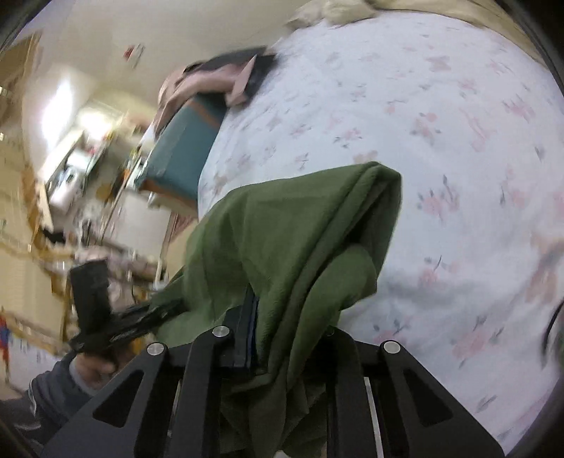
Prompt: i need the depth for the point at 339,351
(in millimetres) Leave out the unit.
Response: 69

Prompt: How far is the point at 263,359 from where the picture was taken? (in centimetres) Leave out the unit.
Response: 7.6

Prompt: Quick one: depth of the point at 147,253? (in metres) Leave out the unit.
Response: 2.249

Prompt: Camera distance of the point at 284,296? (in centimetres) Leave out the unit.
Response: 7.9

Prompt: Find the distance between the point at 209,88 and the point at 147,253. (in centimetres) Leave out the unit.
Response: 210.1

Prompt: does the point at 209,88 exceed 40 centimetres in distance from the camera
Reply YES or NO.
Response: YES

